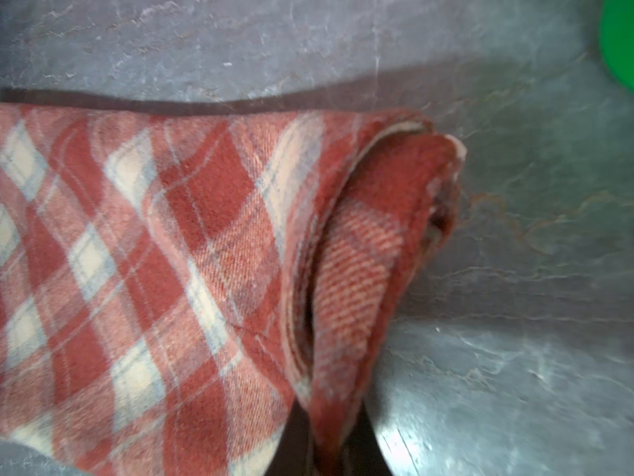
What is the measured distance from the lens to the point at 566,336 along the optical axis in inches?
4.85

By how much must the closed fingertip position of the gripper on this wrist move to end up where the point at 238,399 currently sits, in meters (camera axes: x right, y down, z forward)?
(-0.047, 0.042, 0.067)

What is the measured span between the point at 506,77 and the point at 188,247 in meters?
0.20

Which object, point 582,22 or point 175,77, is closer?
point 582,22

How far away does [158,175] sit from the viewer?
17.6cm

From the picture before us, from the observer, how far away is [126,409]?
0.19 m

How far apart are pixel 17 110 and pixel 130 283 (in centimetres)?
18.2

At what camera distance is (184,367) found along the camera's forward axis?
177 mm

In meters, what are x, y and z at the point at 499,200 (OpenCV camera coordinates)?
(0.092, -0.018, 0.133)

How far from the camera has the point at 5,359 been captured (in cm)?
22.6

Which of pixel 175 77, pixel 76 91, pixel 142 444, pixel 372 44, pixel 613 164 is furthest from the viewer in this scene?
pixel 76 91

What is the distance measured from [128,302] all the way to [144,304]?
1.5cm

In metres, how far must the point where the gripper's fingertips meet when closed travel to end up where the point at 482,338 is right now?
0.09

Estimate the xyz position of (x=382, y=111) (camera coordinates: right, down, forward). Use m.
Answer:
(0.038, -0.069, 0.153)

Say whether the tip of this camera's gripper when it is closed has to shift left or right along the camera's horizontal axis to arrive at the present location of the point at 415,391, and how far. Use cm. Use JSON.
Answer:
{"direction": "right", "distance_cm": 5.2}

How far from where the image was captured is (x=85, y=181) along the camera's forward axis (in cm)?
20.2

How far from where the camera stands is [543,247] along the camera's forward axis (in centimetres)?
12.7

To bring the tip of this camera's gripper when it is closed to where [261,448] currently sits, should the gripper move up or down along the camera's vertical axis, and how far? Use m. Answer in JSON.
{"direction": "down", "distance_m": 0.064}

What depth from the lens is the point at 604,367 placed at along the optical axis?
11.9 centimetres

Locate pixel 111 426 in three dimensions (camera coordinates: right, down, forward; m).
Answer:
(-0.141, 0.121, 0.189)

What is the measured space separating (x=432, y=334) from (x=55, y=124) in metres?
0.30

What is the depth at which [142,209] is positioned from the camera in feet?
0.60

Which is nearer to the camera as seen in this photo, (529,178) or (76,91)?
(529,178)

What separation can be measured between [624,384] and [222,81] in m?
0.27

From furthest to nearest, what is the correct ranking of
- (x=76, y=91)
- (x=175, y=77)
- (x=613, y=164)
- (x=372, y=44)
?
(x=76, y=91), (x=175, y=77), (x=372, y=44), (x=613, y=164)

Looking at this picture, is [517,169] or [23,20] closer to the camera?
[517,169]

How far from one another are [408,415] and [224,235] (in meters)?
0.14
